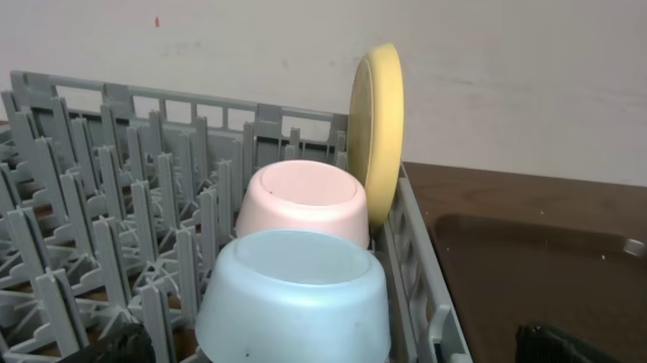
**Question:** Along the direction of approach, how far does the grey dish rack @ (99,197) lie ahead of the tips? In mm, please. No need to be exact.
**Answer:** 273 mm more.

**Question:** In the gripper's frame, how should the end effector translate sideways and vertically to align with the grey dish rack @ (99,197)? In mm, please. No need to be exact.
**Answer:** Move the gripper 233 mm to the left and 82 mm down.

